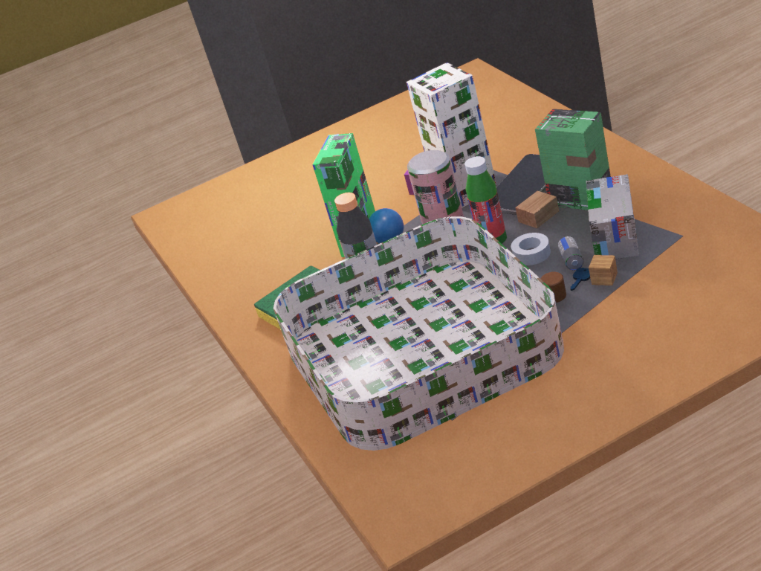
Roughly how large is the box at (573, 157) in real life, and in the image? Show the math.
Real size ≈ 15.1 cm
Opposite edges: (566, 110), (581, 209)
Size in pixels = √((581 − 566)² + (209 − 110)²) = 100 px
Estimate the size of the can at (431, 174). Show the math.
Real size ≈ 10.4 cm
Opposite edges: (425, 151), (442, 217)
Size in pixels = √((442 − 425)² + (217 − 151)²) = 68 px
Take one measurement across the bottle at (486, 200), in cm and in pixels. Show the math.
Real size ≈ 4.3 cm
Opposite edges: (469, 204), (498, 198)
Size in pixels = √((498 − 469)² + (204 − 198)²) = 30 px
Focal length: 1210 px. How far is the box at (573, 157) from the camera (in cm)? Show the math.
Distance from the camera = focal length × real size ÷ size in pixels = 1210 × 15.1 ÷ 100 = 182.7 cm
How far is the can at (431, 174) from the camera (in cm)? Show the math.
Distance from the camera = focal length × real size ÷ size in pixels = 1210 × 10.4 ÷ 68 = 185.1 cm
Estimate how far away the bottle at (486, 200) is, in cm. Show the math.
Distance from the camera = focal length × real size ÷ size in pixels = 1210 × 4.3 ÷ 30 = 173.4 cm
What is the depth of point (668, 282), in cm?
165.3
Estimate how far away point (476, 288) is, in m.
1.742
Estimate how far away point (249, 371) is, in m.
1.718
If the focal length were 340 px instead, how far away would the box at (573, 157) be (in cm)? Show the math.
Distance from the camera = focal length × real size ÷ size in pixels = 340 × 15.1 ÷ 100 = 51.3 cm
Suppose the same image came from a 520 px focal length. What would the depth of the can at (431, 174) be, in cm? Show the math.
Distance from the camera = focal length × real size ÷ size in pixels = 520 × 10.4 ÷ 68 = 79.5 cm
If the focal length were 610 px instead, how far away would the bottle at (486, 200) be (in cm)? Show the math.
Distance from the camera = focal length × real size ÷ size in pixels = 610 × 4.3 ÷ 30 = 87.4 cm
